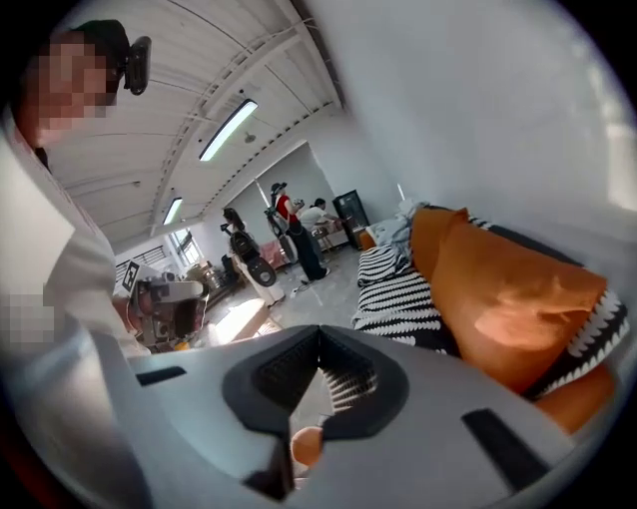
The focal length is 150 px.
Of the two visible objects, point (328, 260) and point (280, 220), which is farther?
point (328, 260)

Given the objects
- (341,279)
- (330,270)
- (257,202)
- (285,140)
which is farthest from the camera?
(257,202)

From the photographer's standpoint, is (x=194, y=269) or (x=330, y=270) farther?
(x=194, y=269)

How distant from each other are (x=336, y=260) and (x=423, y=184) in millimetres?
1847

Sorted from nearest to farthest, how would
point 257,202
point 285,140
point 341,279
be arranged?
point 341,279 < point 285,140 < point 257,202

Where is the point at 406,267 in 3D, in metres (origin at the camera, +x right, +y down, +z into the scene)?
(0.521, 0.081, 0.811)

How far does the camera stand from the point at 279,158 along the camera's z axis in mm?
2918

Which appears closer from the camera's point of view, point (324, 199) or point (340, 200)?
point (340, 200)

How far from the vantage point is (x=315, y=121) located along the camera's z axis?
2.395 meters

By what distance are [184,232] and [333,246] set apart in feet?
15.228

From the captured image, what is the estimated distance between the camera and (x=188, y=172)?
203.1 cm

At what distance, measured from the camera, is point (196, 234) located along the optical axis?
4044 mm

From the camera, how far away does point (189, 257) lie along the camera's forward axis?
12.648 ft

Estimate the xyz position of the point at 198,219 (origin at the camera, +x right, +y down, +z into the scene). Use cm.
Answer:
(-371.0, -108.1, 384.1)

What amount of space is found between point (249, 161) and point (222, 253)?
2667 millimetres

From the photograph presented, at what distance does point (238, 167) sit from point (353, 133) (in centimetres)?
267.5

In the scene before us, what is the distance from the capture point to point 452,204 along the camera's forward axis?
1.995ft

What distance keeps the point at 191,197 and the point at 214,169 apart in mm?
1061

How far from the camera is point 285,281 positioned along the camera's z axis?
2817mm

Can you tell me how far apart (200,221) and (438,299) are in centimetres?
547.3

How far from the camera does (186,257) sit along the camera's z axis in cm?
382.6

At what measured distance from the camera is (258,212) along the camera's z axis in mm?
3622

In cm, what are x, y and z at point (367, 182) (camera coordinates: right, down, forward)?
(89.7, -131.3, 249.3)
